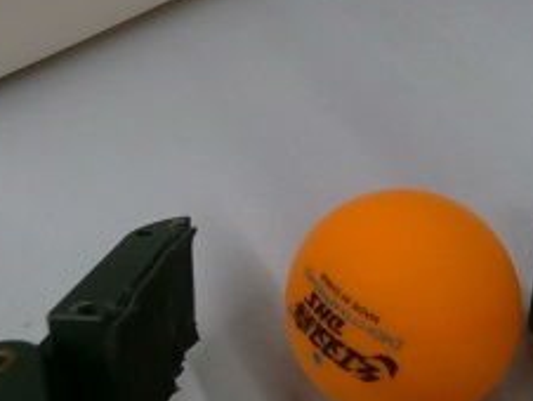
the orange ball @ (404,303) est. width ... 3.8 cm
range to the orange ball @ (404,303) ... 7.3 cm
